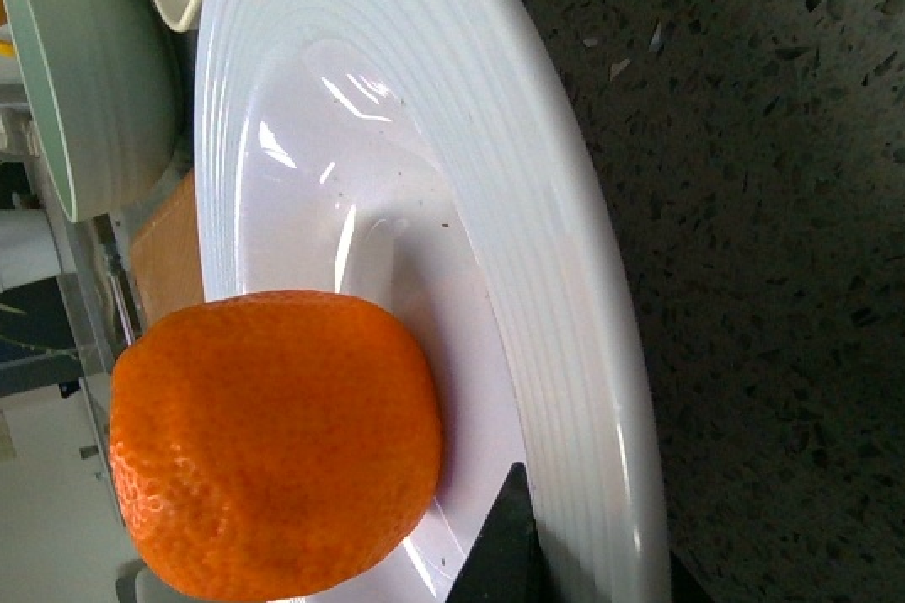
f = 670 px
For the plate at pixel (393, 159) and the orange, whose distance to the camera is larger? The plate.
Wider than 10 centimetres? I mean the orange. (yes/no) No.
